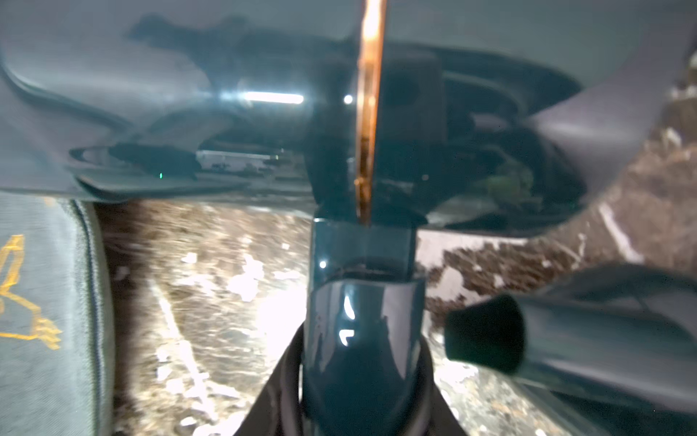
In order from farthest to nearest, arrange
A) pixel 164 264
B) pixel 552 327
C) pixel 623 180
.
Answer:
1. pixel 164 264
2. pixel 623 180
3. pixel 552 327

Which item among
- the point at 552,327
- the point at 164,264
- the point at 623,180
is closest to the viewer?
the point at 552,327

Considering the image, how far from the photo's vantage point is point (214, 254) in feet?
0.456

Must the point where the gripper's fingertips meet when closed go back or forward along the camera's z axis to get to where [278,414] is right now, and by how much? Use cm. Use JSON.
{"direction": "back", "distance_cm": 3.2}

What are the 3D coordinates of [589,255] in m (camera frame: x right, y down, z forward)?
(0.114, 0.016, 0.114)

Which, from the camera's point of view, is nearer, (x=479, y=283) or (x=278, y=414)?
(x=278, y=414)

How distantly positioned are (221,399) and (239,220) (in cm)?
9.9

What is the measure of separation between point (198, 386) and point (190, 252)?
74 mm

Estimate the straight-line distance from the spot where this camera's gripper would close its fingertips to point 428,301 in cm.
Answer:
5.2

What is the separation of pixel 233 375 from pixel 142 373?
60mm

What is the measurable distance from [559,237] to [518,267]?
23mm

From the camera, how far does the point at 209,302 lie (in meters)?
0.141

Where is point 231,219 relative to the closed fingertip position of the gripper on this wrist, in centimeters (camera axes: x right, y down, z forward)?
(-6.5, -5.0, 4.1)

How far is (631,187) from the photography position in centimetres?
11.0

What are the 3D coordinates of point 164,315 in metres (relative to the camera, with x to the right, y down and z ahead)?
(-0.108, 0.054, 0.145)

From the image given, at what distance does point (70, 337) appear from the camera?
14.9 centimetres

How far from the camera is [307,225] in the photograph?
131 millimetres

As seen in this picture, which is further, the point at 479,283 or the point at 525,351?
the point at 479,283

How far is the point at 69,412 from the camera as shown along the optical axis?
0.154 m

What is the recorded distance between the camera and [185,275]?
5.58 inches

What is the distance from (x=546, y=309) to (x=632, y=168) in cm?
10.1

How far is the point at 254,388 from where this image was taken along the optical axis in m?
0.139

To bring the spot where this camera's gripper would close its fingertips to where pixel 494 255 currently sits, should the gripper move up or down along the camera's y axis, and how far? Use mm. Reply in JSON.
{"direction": "up", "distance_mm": 34}

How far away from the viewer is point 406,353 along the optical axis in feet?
0.205

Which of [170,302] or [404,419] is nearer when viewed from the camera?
[404,419]

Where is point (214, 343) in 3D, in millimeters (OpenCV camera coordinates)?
(-77, 67, 141)
